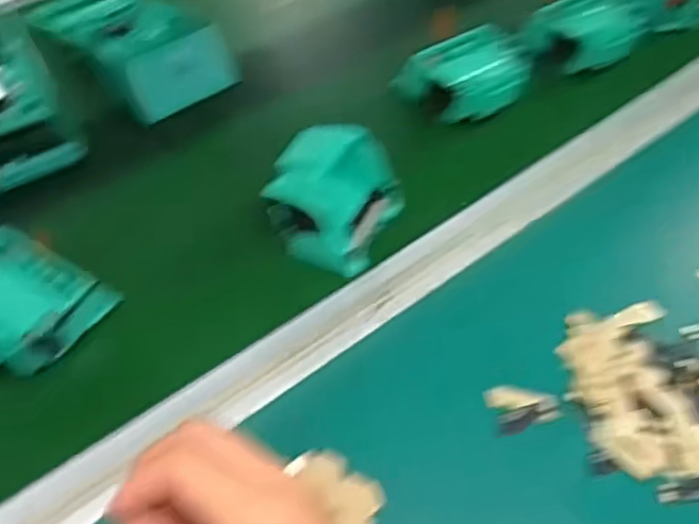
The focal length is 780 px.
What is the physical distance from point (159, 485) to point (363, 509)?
13.4cm

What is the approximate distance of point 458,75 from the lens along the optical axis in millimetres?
592

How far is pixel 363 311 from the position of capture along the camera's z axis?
1.610 ft

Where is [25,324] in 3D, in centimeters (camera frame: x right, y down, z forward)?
(-17.7, 3.4, 41.4)

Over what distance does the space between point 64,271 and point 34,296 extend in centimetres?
2.3

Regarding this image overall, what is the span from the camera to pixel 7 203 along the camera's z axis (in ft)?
1.81

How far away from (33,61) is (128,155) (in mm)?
97

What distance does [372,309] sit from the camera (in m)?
0.49

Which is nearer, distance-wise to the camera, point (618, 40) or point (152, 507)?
point (152, 507)

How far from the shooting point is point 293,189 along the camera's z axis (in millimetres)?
480

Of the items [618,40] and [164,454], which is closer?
[164,454]

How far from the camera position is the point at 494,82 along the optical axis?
0.59 metres

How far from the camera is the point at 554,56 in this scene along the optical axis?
2.109 feet

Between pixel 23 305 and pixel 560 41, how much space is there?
0.46m

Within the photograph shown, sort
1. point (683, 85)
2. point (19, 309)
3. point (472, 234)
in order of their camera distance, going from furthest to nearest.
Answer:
point (683, 85) > point (472, 234) > point (19, 309)

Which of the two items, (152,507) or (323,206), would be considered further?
(323,206)

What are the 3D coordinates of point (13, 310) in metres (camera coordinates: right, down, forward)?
(-0.186, 0.027, 0.419)

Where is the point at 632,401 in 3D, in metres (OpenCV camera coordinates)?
(0.163, 0.081, 0.458)

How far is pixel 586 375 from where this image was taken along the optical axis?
471mm

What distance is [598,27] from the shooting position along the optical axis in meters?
0.64

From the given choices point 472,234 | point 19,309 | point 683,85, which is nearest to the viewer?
point 19,309

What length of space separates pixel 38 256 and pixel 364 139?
8.48 inches
